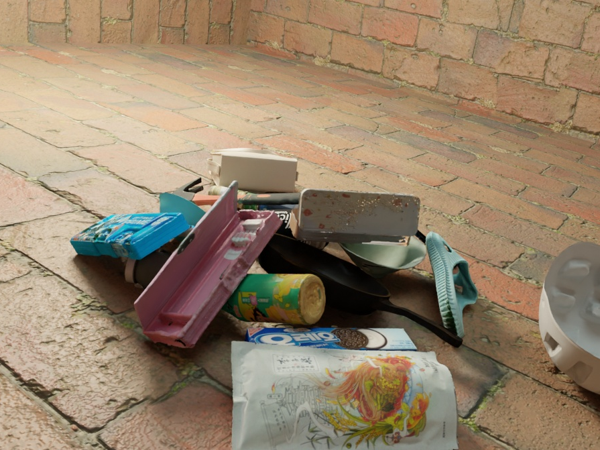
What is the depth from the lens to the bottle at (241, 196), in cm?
129.7
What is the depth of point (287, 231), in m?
1.101
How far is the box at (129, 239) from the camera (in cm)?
97.2
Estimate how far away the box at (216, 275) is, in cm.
84.1
